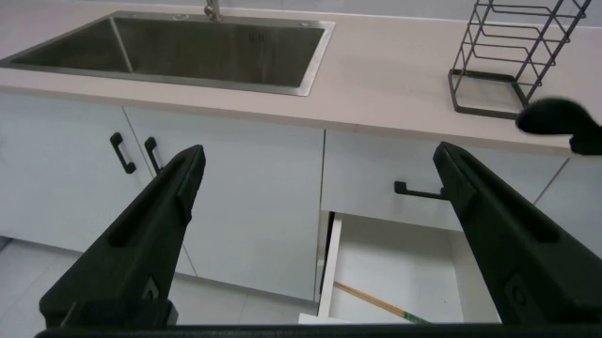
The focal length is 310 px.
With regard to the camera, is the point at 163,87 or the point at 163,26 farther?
the point at 163,26

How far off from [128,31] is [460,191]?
3.586ft

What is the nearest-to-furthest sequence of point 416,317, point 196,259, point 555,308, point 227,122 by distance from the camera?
point 555,308, point 227,122, point 416,317, point 196,259

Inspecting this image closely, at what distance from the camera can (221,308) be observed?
1.008 metres

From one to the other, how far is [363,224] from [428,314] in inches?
10.11

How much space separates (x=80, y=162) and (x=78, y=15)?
537 millimetres

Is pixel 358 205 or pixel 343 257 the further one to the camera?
pixel 343 257

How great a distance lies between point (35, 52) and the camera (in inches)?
28.52

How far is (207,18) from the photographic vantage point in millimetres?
896

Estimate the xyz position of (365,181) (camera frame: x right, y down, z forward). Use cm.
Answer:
(12.6, 1.4, 58.1)

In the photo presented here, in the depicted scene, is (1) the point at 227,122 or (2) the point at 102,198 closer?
(1) the point at 227,122

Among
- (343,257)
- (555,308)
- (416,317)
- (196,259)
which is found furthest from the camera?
(196,259)

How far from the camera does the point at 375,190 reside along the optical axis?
1.938 ft

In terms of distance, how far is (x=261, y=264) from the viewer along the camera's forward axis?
851mm

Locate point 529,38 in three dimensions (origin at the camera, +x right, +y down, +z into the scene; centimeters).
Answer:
(59.5, -34.8, 79.0)

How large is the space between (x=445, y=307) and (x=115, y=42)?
1.155 metres

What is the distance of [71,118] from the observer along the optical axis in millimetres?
629

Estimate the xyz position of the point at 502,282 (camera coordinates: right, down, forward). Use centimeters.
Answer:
(5.9, 3.1, 8.9)

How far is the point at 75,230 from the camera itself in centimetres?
94.2

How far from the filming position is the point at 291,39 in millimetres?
849

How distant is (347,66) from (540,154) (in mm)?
379

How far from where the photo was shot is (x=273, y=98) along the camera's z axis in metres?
0.546

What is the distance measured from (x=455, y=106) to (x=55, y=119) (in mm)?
774
